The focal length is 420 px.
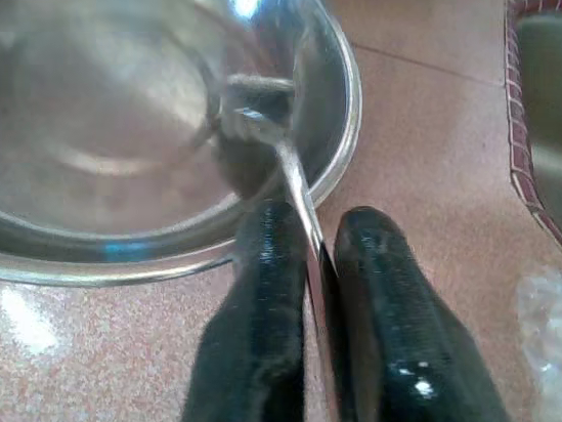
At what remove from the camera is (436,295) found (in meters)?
0.067

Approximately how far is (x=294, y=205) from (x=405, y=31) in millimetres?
207

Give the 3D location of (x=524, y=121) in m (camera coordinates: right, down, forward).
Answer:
(0.127, -0.047, 0.209)

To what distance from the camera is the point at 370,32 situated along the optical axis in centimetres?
25.0

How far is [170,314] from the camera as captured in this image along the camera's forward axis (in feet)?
0.399

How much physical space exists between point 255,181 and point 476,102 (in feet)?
0.457

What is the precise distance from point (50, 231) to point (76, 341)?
0.119ft

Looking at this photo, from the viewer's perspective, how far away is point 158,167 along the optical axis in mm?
154

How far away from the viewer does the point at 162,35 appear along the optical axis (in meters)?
0.185

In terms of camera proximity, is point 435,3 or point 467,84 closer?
point 467,84

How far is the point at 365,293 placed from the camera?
6.7cm

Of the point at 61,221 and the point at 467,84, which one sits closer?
the point at 61,221

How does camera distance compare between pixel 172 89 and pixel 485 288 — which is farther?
pixel 172 89

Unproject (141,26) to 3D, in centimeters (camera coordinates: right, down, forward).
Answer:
(-6.2, -8.2, 18.4)

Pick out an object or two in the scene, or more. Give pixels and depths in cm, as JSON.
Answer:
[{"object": "bowl", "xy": [120, 121], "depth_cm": 16.2}, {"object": "metal fork", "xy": [282, 161], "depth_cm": 14.0}]

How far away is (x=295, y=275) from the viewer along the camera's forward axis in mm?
71

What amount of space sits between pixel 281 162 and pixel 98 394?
0.283 ft

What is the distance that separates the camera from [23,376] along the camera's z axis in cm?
10.8
